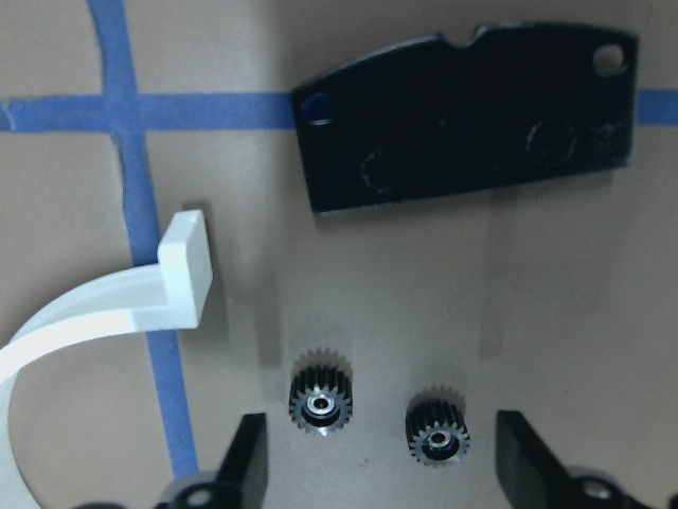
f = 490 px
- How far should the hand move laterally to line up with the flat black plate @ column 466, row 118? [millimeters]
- 21 millimeters to the right
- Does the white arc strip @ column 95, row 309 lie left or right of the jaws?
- left
